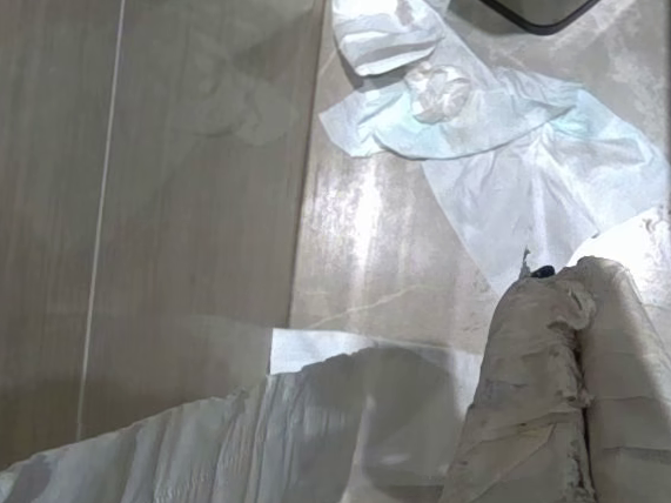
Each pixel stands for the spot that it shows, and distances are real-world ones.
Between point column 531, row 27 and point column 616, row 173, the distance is 12.6 centimetres.
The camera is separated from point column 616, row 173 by 56.2 centimetres.
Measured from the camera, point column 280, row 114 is 54.4 centimetres away.
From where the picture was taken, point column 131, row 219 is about 36.7 centimetres away.
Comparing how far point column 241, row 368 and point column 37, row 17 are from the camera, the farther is point column 241, row 368.
